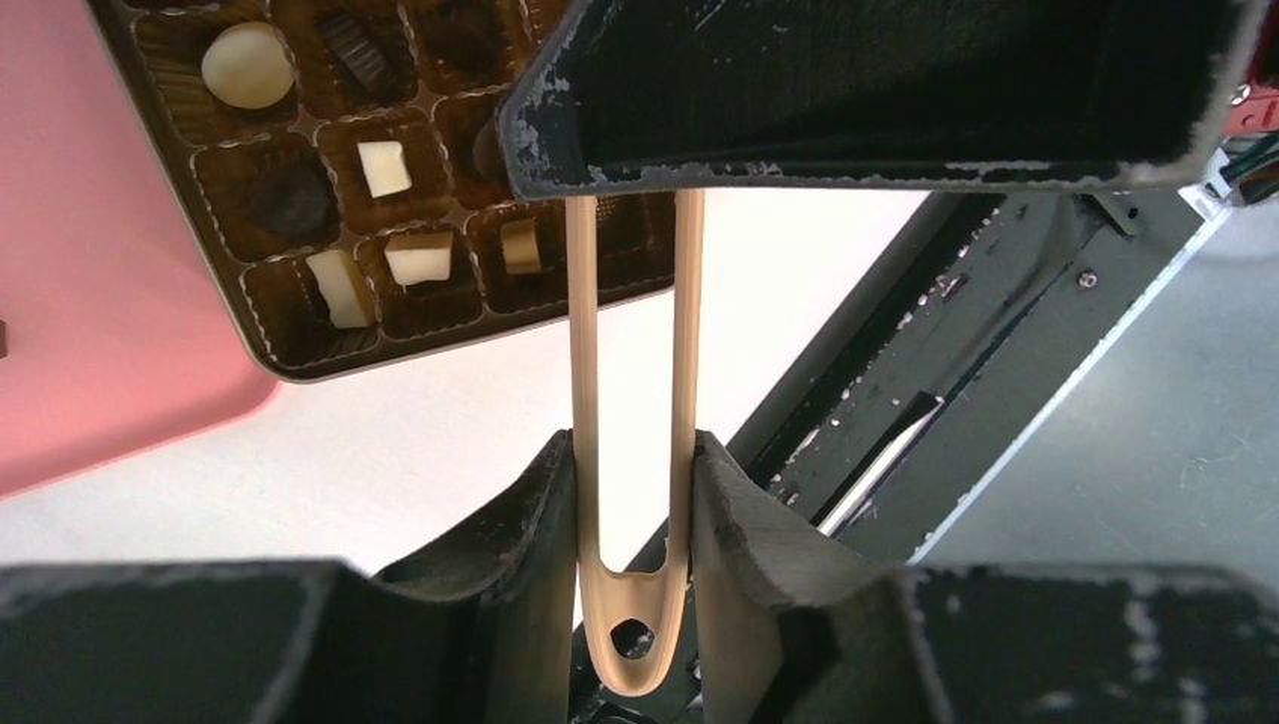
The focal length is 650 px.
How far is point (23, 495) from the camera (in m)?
0.30
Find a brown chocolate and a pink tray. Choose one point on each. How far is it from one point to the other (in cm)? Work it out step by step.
Brown chocolate: at (477, 38), depth ≈ 24.0 cm
Pink tray: at (125, 368), depth ≈ 29.0 cm
Gap across the image ≈ 21.2 cm
Depth gap = 29.0 - 24.0 = 5.0 cm
Straight-line distance = √(gap across the image² + depth gap²) = √(21.2² + 5.0²) = 21.8 cm
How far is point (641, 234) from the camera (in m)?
0.30
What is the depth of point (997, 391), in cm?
38.7
